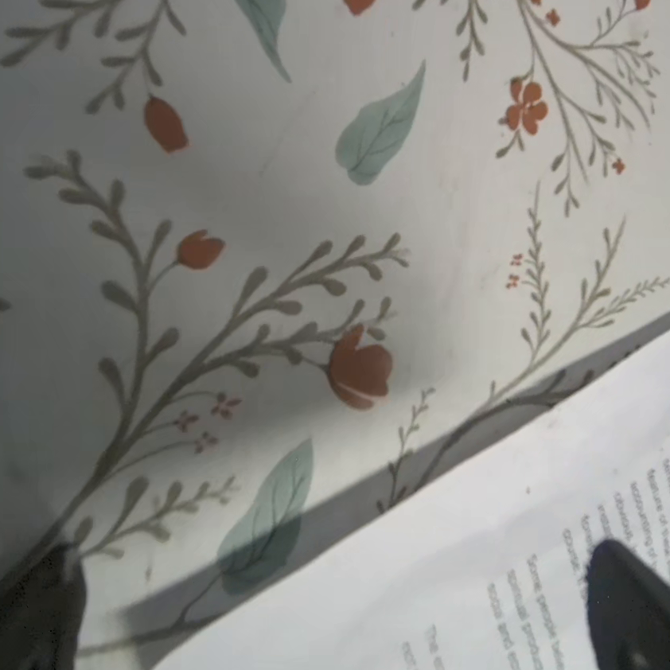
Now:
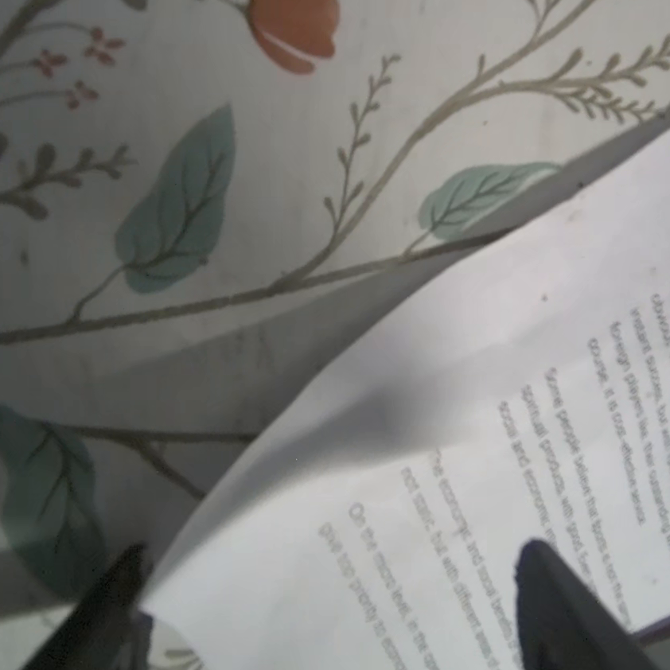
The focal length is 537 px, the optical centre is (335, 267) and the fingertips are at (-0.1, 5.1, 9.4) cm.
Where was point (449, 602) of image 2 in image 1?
out of view
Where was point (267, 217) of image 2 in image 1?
[333, 521]
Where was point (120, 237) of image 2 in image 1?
[222, 549]
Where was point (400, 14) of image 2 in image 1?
[435, 359]
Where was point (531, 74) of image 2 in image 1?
[529, 391]
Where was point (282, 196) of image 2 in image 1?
[346, 503]
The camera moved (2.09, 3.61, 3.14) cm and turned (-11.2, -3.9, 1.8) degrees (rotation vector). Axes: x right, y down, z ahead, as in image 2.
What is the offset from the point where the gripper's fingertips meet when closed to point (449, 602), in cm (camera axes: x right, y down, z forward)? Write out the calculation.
In image 1: out of view, so can't triangulate
Depth by eye ≈ 12.2 cm
Right of the camera ≈ 2.6 cm
Down from the camera ≈ 7.1 cm
Offset = (right, down, depth) − fingertips = (2.6, 7.1, 12.2) − (-0.1, 5.1, 9.4) = (2.7, 2.0, 2.8) cm
Between the fingers? no
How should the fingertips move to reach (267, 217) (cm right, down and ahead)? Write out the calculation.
In image 1: (333, 521)
Lens distortion: small, but non-square pixels can throw off triangulation
Depth by eye ≈ 9.4 cm
Right of the camera = (x − centre x) × depth / focal length = (267 − 335) × 9.4 / 537 = -1.2 cm
Down from the camera = (y − centre y) × depth / focal length = (217 − 267) × 9.4 / 537 = -0.9 cm
Offset = (right, down, depth) − fingertips = (-1.2, -0.9, 9.4) − (-0.1, 5.1, 9.4) = (-1.1, -6.0, 0.0) cm
Between the fingers? no
